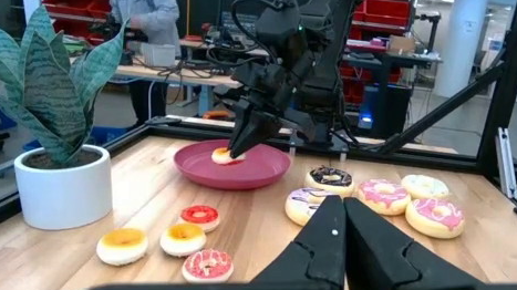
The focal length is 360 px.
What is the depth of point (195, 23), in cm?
389.6
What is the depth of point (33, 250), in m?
0.374
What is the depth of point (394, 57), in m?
2.941
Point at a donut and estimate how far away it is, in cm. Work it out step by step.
Pixel: (434, 216)
Edges: (406, 219), (464, 219)
Apparent span = 464 - 406 = 58 px
Actual span ≈ 7.8 cm
Depth = focal length · actual span / apparent span = 360 · 7.8 / 58 = 48.4 cm
